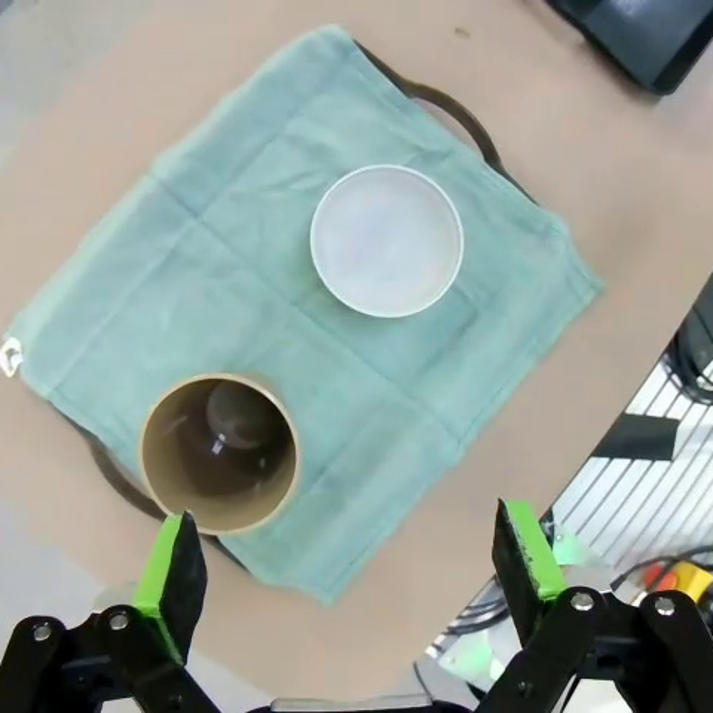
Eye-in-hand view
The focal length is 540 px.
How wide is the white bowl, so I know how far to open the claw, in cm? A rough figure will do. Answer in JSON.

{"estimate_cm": 11}

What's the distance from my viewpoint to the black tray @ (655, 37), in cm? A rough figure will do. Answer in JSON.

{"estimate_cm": 47}

